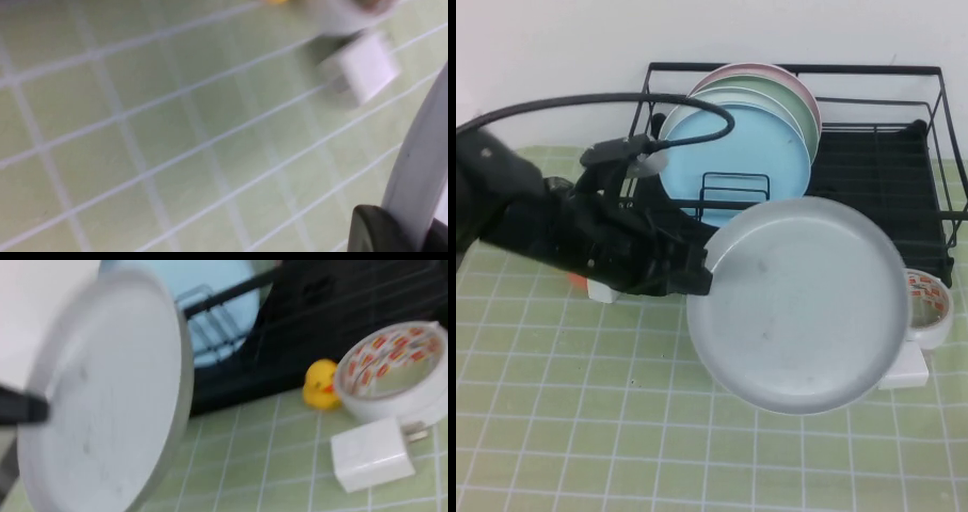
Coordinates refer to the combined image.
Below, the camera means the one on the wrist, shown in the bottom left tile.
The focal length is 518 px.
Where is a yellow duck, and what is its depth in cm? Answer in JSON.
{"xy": [320, 381], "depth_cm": 45.7}
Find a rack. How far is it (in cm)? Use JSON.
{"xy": [344, 322], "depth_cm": 48.6}
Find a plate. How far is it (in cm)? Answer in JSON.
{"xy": [104, 408], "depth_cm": 37.8}
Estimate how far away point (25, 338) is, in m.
1.006
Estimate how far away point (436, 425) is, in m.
0.386
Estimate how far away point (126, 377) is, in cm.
36.6
